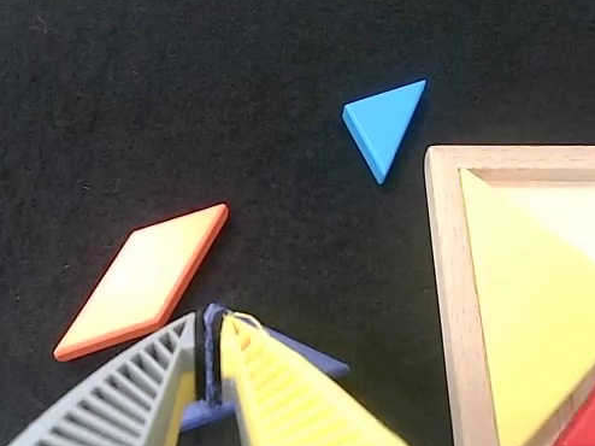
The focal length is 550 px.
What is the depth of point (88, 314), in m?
0.184
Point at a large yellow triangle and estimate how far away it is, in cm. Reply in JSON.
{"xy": [536, 318], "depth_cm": 16.8}
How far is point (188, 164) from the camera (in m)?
0.211
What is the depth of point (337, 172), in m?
0.203
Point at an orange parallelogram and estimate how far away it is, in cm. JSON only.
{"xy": [145, 280], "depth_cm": 18.6}
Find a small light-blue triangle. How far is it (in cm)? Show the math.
Position in the image: (386, 123)
Endpoints: (343, 106), (405, 133)
Size in the image = sqrt((405 - 343)**2 + (133 - 106)**2) = 68 px
Real size ~ 2.5 cm
Distance from the camera = focal length * real size / size in the image = 550 * 2.5 / 68 = 20.2 cm
